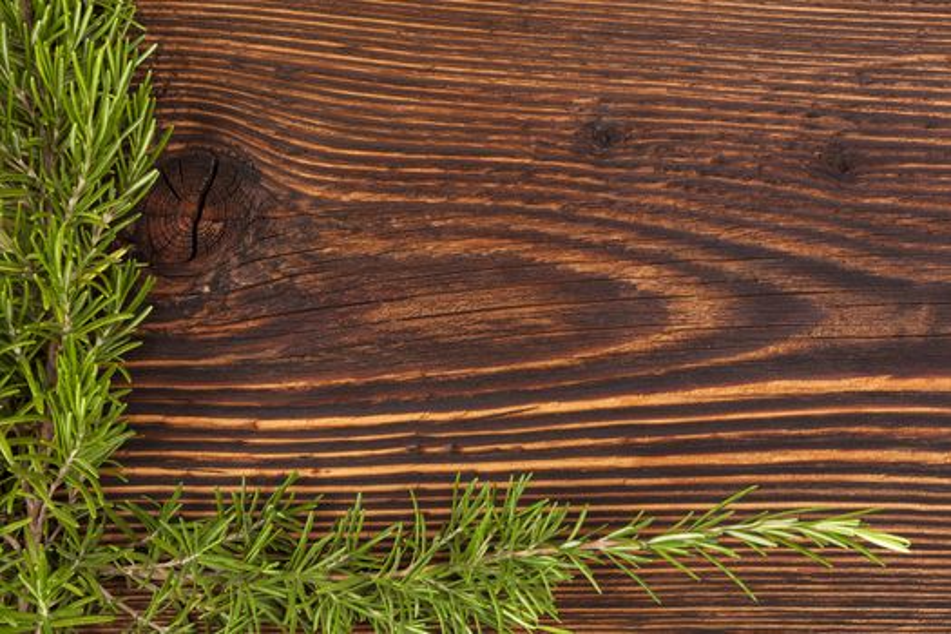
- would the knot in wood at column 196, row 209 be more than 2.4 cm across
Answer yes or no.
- Yes
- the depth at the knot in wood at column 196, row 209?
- Approximately 47.6 cm
